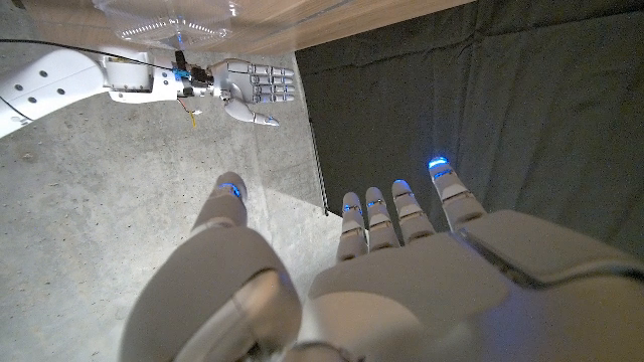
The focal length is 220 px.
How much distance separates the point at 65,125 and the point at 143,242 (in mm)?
404

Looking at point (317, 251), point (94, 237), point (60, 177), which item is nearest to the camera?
point (60, 177)

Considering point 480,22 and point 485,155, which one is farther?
point 485,155

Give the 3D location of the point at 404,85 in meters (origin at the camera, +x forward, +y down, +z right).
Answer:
(0.787, -0.345, 0.285)

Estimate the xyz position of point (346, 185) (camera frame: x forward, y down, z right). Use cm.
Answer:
(124.3, -3.4, 13.1)

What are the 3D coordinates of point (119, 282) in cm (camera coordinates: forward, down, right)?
(80.4, 29.8, -73.5)

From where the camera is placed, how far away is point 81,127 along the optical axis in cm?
66.0

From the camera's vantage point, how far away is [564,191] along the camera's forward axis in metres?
0.611

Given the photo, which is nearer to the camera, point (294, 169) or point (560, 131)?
point (560, 131)

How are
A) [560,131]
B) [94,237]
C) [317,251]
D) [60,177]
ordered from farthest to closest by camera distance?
[317,251]
[94,237]
[60,177]
[560,131]

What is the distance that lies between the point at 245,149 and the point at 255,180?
0.494ft

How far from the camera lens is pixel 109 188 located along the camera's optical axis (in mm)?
729

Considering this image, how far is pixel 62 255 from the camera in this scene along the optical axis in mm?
686

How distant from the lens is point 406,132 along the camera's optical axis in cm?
85.4

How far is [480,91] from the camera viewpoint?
0.644m

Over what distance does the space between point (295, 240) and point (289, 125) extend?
2.122 ft

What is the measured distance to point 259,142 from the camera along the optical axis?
1.080 metres

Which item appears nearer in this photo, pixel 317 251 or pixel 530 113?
pixel 530 113

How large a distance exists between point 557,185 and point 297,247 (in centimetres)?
120.0

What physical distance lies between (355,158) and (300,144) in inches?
13.45

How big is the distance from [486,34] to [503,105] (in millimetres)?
178

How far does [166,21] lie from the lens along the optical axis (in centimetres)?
27.4

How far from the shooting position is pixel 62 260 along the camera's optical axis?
0.689 m
